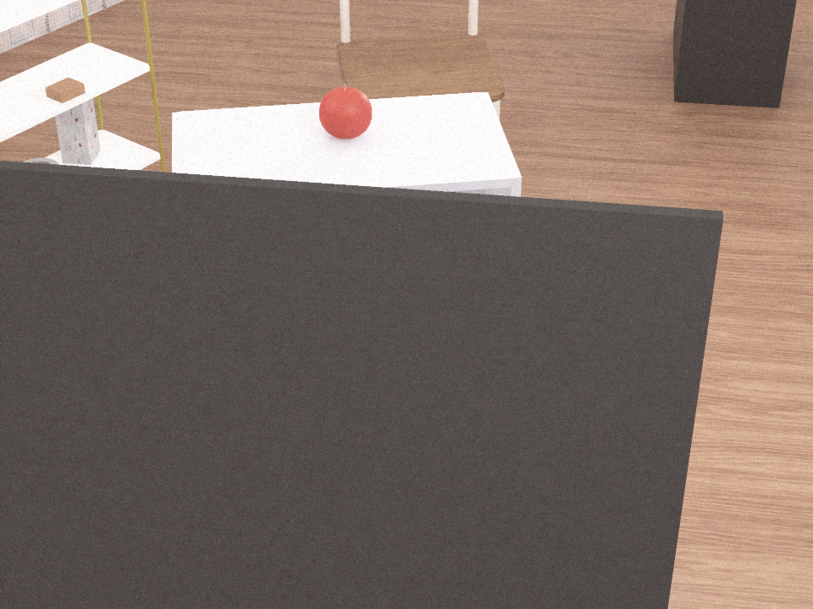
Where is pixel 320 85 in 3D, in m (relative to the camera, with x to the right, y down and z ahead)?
(-0.301, -0.767, 4.993)

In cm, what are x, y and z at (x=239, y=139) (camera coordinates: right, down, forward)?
(-26.0, -25.7, 221.5)

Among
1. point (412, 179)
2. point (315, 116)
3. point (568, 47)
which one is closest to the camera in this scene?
point (412, 179)

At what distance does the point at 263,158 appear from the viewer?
85.18 inches

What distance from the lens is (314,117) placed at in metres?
2.27

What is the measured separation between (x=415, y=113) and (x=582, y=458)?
0.65 m

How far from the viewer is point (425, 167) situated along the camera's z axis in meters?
2.14

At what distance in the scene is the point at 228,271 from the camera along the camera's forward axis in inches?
73.17

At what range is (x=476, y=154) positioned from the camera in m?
2.17

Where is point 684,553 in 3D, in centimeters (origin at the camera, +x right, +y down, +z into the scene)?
(60.6, 54.3, 310.6)

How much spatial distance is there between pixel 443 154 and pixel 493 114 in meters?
0.15

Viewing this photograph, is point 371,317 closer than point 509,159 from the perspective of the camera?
Yes

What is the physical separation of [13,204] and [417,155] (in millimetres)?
624

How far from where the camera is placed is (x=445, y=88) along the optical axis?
12.940 ft

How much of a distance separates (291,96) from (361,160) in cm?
283.0

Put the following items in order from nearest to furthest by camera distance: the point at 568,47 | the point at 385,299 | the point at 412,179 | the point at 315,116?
1. the point at 385,299
2. the point at 412,179
3. the point at 315,116
4. the point at 568,47

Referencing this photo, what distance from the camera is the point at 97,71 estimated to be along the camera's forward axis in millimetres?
3403

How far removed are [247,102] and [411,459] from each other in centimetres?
308.0

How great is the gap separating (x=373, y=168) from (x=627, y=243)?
0.52m

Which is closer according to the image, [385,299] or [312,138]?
[385,299]

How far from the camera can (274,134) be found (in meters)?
2.23

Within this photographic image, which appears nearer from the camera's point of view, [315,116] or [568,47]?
[315,116]

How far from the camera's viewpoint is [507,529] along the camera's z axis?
2048mm
